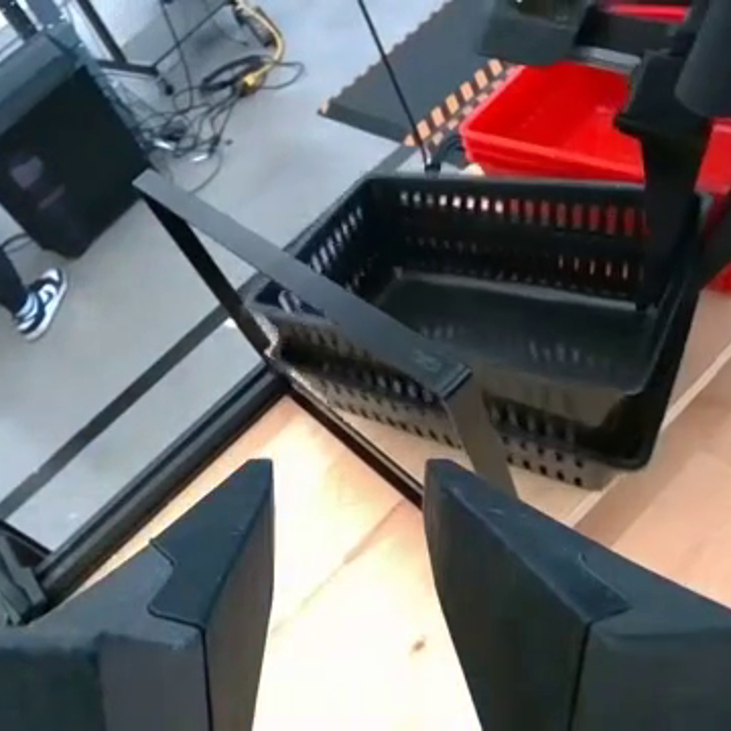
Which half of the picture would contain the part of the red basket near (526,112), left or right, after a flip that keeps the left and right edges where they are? right
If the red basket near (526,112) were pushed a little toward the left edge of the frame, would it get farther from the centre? no
